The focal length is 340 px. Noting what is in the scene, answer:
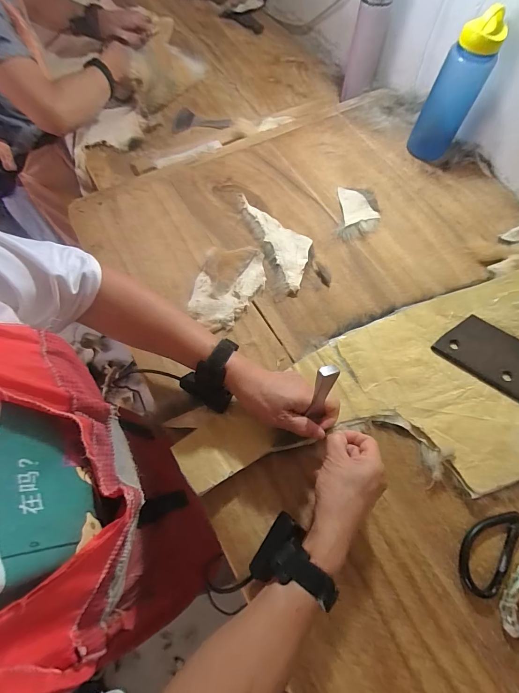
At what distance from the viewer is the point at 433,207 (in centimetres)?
66.6

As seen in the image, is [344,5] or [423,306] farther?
[344,5]

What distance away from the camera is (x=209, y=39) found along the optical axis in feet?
3.188

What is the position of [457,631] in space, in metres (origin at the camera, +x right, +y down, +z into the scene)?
(0.224, 0.321, 0.386)

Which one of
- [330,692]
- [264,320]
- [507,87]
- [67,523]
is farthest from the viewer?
[507,87]

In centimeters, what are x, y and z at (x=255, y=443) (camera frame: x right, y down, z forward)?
(-0.6, 12.7, 44.5)

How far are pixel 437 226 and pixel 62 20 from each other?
98.0cm

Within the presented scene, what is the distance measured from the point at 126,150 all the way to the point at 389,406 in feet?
2.475

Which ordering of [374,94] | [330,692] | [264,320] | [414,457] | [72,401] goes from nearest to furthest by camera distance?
[72,401] → [330,692] → [414,457] → [264,320] → [374,94]

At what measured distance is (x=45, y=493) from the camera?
0.255m

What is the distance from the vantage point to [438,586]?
40.5 cm

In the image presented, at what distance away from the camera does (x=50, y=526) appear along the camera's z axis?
0.793ft

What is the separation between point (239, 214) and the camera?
63.7 cm

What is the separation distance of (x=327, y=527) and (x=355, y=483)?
5.3cm

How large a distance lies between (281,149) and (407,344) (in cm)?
48.7

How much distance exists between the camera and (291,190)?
0.679 metres

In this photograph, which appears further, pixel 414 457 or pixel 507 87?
pixel 507 87

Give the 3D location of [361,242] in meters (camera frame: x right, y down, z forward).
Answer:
(0.186, -0.191, 0.626)

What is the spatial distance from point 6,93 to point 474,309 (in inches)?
34.58

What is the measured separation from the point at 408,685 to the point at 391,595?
80mm

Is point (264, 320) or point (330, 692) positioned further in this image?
point (264, 320)

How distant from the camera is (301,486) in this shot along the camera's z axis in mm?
443

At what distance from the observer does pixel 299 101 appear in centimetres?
84.1
